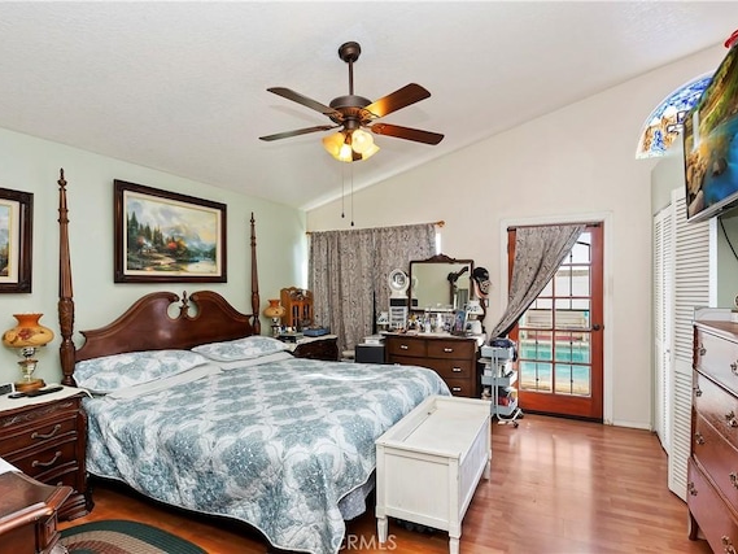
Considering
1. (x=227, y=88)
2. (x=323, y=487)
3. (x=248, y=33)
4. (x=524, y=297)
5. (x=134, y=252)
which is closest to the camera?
(x=323, y=487)

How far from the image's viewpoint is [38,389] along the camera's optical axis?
254 centimetres

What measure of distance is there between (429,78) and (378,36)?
2.22ft

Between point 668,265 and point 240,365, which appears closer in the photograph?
point 668,265

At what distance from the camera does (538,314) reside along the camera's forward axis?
14.3 ft

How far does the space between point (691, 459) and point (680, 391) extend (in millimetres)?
605

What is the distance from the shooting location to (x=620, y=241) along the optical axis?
394 centimetres

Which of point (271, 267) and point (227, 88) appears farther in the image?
point (271, 267)

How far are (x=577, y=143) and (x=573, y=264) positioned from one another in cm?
123

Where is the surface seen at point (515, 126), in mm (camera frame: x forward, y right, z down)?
(4378, 1597, -1635)

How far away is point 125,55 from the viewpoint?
2.23 metres

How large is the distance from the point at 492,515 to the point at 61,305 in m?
3.13

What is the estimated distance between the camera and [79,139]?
2.97 metres

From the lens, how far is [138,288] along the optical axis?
3474 millimetres

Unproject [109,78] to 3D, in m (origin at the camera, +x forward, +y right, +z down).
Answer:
(2.40, -1.51, -1.16)

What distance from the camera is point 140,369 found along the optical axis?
2931mm

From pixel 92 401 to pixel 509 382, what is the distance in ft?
11.5

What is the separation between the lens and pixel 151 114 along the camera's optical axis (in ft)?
9.33

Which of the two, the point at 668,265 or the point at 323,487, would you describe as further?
the point at 668,265

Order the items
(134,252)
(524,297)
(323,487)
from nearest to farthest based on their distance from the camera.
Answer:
(323,487)
(134,252)
(524,297)

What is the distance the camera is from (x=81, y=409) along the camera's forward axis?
8.39 ft

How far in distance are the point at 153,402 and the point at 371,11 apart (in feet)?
8.71

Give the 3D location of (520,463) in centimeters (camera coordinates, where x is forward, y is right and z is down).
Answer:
(311, 117, 144)
